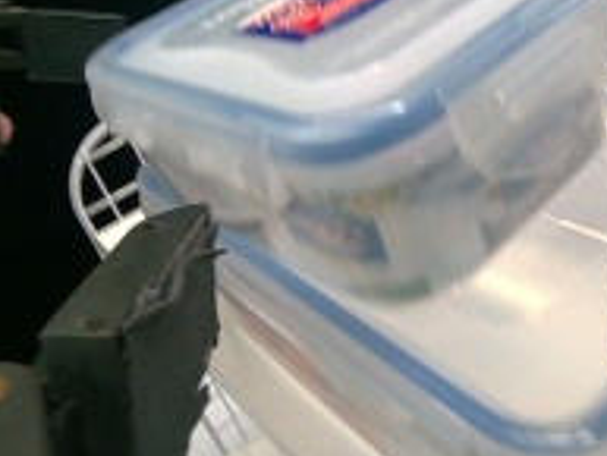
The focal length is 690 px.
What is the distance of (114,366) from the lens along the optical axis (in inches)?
2.56

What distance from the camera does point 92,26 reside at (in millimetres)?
241

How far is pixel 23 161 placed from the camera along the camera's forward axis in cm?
107.5

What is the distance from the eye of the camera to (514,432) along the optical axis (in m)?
0.128

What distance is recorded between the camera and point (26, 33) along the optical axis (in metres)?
0.239

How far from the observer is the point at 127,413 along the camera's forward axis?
66mm

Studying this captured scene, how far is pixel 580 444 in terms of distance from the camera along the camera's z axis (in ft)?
0.408

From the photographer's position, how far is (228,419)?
507 mm
